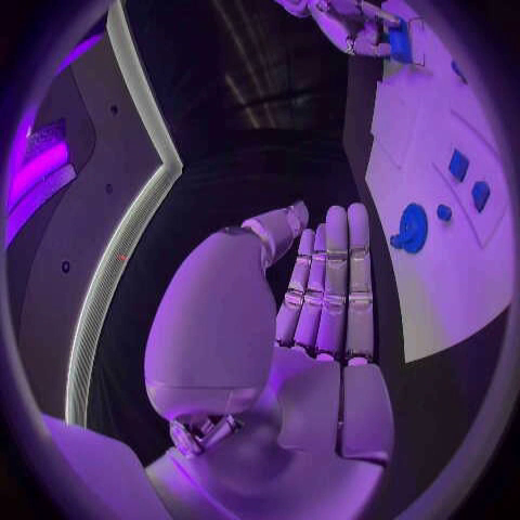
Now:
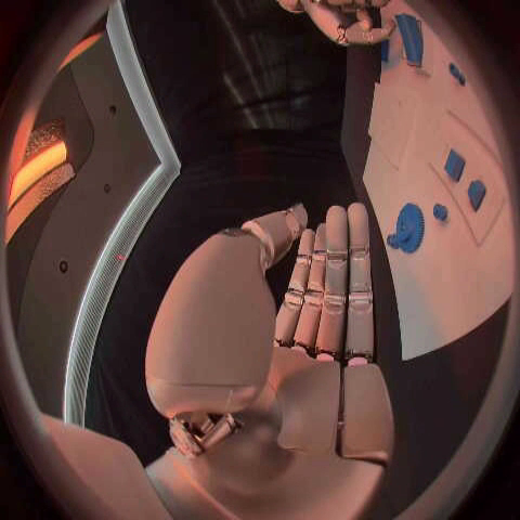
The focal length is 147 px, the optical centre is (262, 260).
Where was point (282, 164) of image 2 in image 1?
[283, 163]
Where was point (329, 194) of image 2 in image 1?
[330, 193]
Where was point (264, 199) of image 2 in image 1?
[266, 199]
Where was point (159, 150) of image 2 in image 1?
[161, 150]
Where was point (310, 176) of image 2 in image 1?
[311, 175]
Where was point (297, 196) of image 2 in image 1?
[298, 195]
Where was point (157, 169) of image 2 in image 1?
[159, 169]
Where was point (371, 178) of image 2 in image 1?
[373, 177]
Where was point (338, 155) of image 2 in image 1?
[340, 154]
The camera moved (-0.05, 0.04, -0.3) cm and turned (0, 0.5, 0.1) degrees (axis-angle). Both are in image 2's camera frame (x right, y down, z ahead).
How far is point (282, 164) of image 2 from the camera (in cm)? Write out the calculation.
Same point in image 1: (283, 163)
Lens distortion: too large to triangulate
Estimated depth ≈ 72.2 cm
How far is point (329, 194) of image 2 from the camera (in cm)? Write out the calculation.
Same point in image 1: (330, 193)
Lens distortion: too large to triangulate
Estimated depth ≈ 53.7 cm
